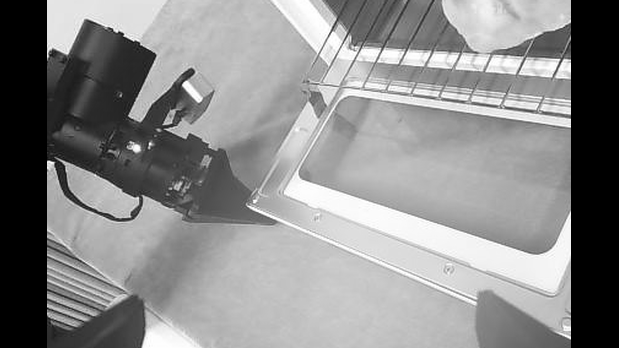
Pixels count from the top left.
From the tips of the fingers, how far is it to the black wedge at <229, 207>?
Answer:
around 14.9 inches
